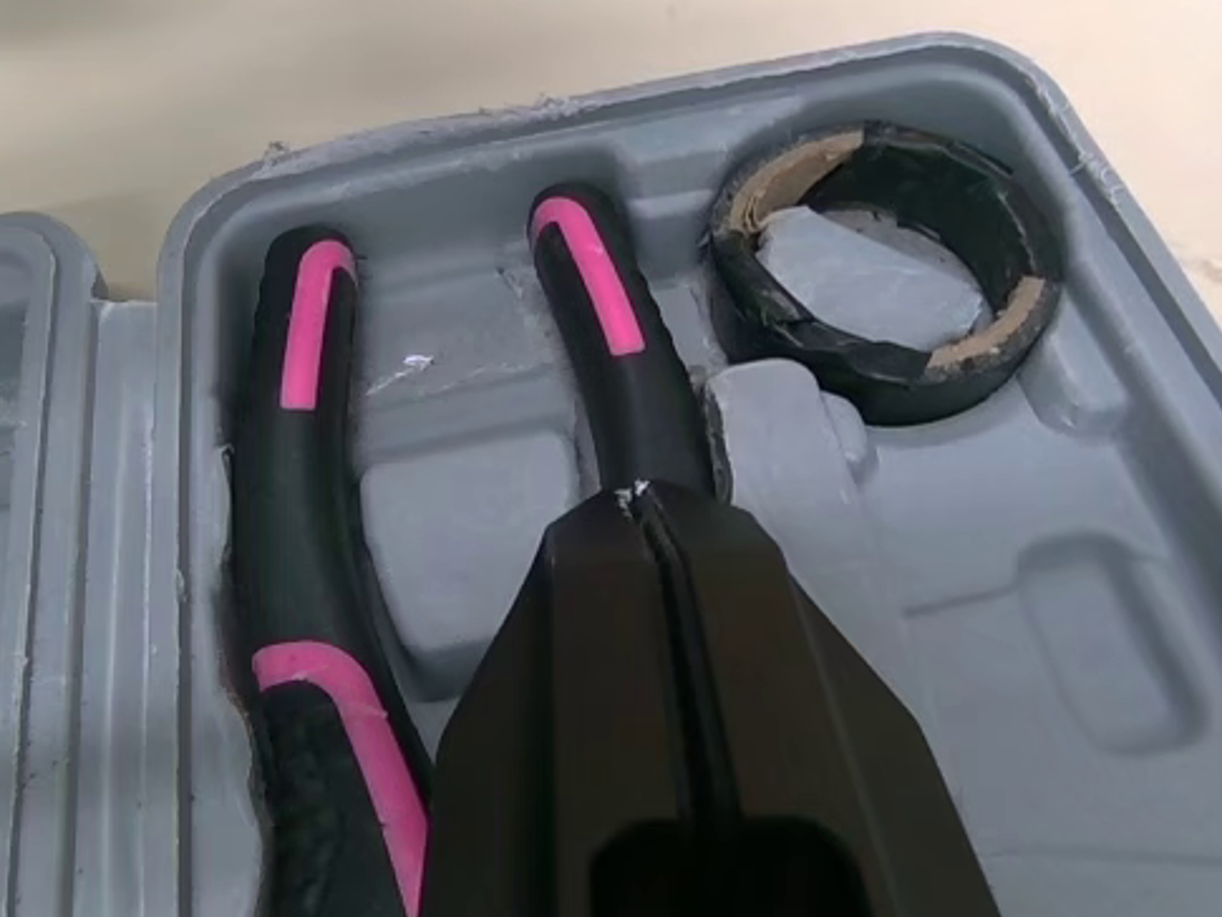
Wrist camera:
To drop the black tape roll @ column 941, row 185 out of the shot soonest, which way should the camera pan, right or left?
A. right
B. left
B
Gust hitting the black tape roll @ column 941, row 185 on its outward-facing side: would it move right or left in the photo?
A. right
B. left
B
